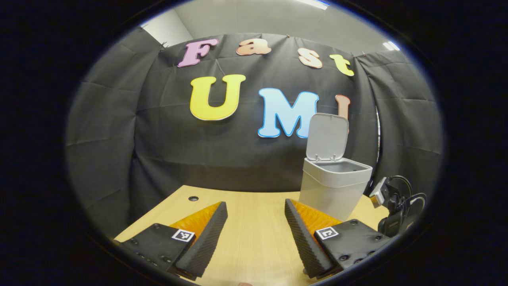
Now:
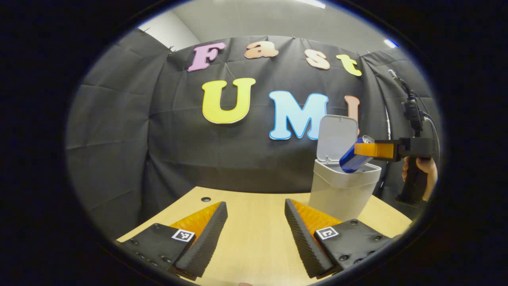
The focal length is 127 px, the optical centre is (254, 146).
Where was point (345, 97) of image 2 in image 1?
[336, 96]
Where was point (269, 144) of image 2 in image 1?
[257, 142]
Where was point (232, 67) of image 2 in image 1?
[222, 64]
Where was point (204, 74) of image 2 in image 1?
[194, 70]
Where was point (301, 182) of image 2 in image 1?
[290, 181]
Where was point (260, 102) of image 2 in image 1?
[249, 99]
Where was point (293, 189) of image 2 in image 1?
[281, 188]
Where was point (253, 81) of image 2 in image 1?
[243, 77]
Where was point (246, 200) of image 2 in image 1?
[234, 199]
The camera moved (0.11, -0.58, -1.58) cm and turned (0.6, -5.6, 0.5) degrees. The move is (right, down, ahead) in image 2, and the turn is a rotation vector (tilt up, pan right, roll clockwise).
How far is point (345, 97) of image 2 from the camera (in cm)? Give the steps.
In image 1: (336, 96)
Lens distortion: too large to triangulate
Depth ≈ 59.5 cm
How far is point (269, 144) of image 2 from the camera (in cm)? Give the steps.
In image 1: (257, 142)
Lens distortion: small
Without the rotation = (257, 142) rotated by (-0.6, 5.6, -0.5) degrees = (269, 143)
Parallax in y = 143 − 144 = -1 px, too small to triangulate
Depth ≈ 66.3 cm
